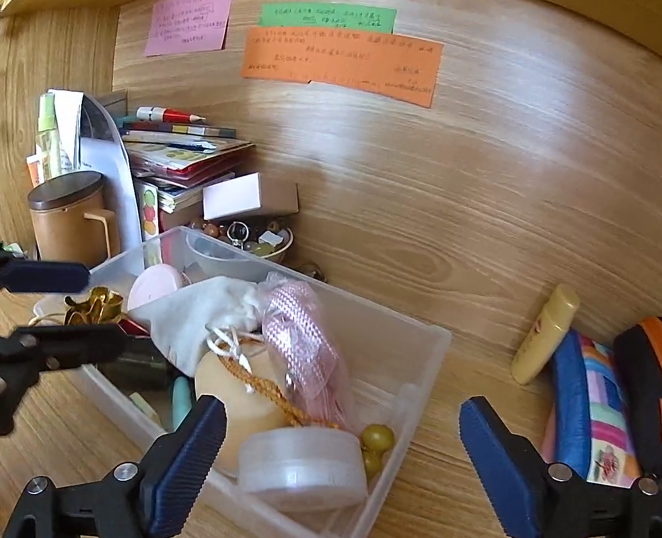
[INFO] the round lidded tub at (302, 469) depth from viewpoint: 0.124 m.
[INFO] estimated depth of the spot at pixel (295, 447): 0.132 m.
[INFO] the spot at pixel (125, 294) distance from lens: 0.260 m.
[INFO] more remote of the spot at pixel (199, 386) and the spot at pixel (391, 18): The spot at pixel (391, 18).
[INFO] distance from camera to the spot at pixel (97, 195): 0.291 m.
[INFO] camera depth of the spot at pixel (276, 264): 0.263 m.
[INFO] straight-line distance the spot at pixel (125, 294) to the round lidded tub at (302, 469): 0.224 m.
